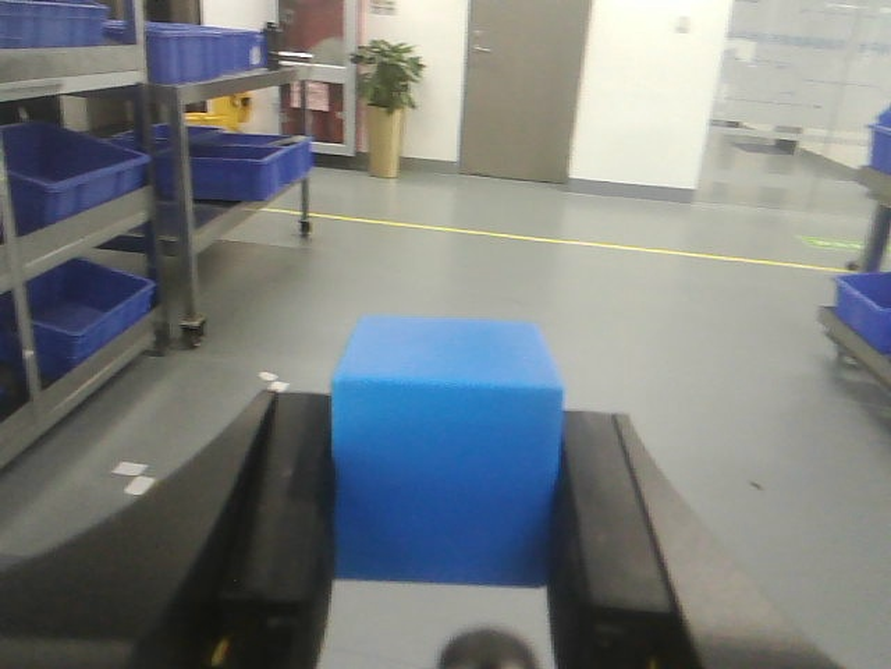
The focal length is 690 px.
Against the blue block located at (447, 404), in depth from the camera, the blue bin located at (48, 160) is farther.
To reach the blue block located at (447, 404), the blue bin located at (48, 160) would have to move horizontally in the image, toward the right.
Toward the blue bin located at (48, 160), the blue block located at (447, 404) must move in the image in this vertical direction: up.
